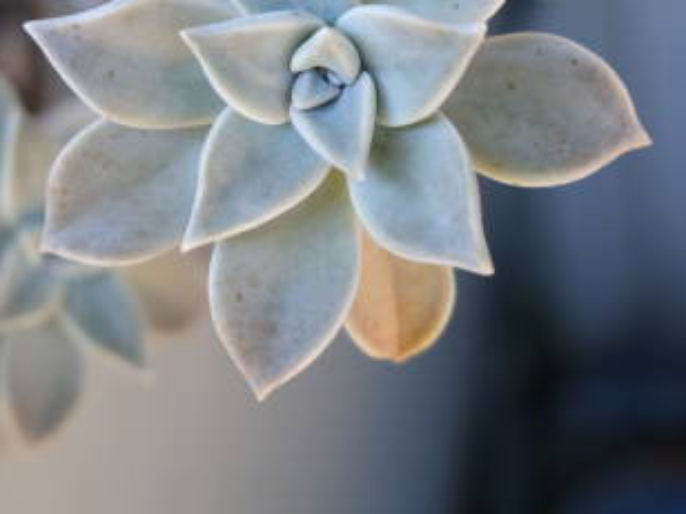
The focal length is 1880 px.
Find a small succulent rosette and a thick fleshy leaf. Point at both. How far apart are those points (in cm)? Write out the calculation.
Small succulent rosette: pixel (315, 90), depth ≈ 25.8 cm
Thick fleshy leaf: pixel (286, 288), depth ≈ 25.5 cm
Gap in the image plane ≈ 2.7 cm
Depth gap = 25.8 - 25.5 = 0.3 cm
Distance = √(gap in the image plane² + depth gap²) = √(2.7² + 0.3²) = 2.7 cm
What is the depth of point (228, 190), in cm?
25.3
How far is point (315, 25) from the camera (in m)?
0.26
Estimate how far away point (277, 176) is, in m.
0.26
